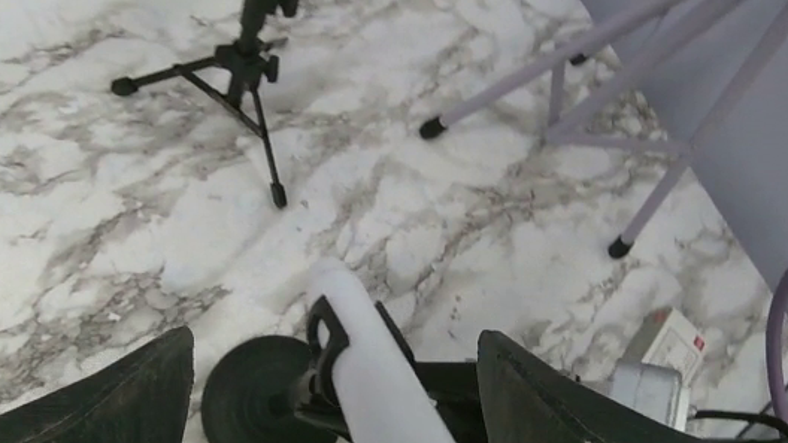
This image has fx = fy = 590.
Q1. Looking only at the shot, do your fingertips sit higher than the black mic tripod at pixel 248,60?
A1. no

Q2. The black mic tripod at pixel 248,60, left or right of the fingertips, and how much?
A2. left 7.9 centimetres

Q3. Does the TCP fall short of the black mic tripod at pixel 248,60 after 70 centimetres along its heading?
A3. no

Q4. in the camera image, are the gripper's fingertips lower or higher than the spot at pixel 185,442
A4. higher

